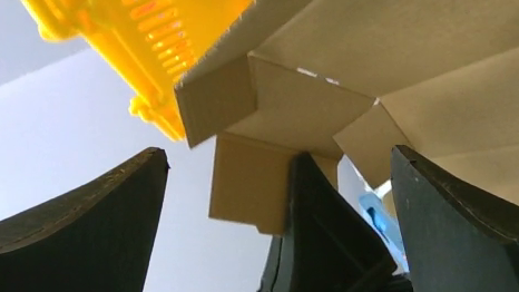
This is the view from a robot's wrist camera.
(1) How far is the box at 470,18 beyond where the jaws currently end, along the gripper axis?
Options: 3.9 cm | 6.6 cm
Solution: 6.6 cm
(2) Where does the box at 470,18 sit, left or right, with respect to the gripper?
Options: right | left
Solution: right
